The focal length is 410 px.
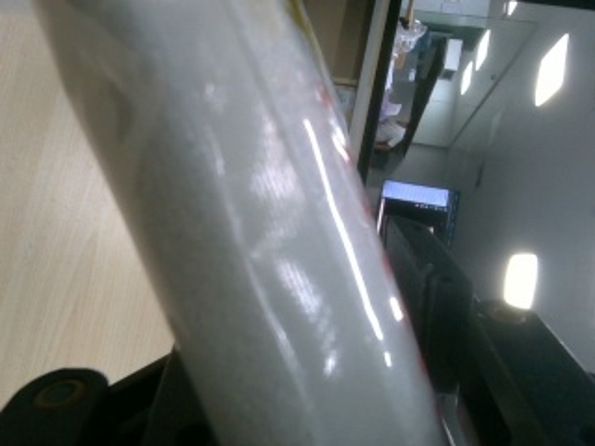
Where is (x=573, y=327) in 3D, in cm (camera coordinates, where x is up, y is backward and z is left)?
(-70.9, -270.1, -186.5)

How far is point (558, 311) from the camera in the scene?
284.0cm

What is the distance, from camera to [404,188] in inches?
145.20

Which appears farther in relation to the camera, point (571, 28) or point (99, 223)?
point (571, 28)

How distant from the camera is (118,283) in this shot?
33.0 cm

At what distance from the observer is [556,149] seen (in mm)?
3108

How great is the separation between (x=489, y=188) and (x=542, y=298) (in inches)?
44.54

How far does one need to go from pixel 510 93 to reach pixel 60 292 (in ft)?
13.767

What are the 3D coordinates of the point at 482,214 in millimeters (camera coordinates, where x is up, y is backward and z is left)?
(78, -3731, -1716)

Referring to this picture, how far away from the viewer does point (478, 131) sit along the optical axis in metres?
3.862

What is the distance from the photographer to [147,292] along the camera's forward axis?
0.385 meters

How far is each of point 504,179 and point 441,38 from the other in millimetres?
1479

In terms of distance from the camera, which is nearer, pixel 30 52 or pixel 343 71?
pixel 30 52

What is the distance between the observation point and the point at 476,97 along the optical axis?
12.540 ft

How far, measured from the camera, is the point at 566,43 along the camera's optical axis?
3212mm

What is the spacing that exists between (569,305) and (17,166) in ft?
10.874

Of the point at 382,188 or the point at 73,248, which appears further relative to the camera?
the point at 382,188
